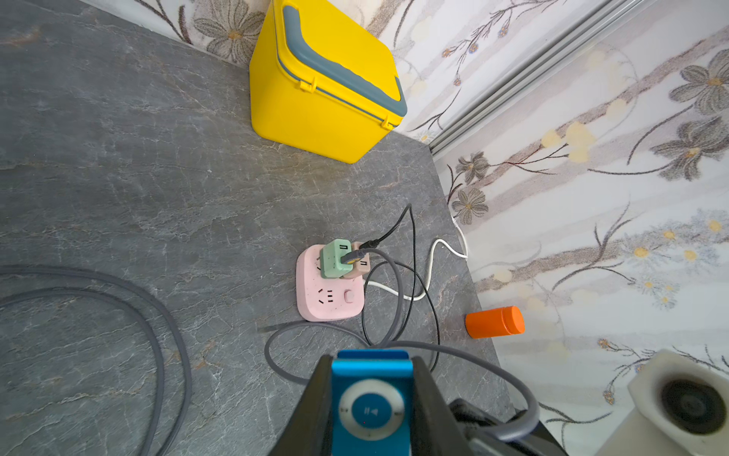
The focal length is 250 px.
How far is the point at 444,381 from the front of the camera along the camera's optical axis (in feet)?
1.594

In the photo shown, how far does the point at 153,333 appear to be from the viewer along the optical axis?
0.800ft

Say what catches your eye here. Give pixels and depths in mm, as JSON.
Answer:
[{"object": "table", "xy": [119, 158], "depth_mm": 275}]

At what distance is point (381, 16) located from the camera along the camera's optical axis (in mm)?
462

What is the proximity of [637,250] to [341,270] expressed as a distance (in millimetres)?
617

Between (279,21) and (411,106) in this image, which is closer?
(279,21)

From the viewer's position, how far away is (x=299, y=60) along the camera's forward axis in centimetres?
30.3

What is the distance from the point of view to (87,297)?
22.6cm

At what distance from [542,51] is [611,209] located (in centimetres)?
38.5

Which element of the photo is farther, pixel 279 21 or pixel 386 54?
pixel 386 54

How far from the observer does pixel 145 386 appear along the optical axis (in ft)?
0.754

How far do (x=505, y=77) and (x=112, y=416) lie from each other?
0.904 m

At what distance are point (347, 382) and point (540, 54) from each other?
0.821 metres

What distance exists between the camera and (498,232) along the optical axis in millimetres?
723

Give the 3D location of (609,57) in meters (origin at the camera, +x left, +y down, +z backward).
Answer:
(-0.521, -0.344, -0.555)

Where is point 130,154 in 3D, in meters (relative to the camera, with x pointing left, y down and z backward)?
(0.267, -0.073, -0.283)

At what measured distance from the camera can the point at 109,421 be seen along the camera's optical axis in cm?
21.0

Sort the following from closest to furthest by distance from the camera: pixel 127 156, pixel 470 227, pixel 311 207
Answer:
pixel 127 156
pixel 311 207
pixel 470 227
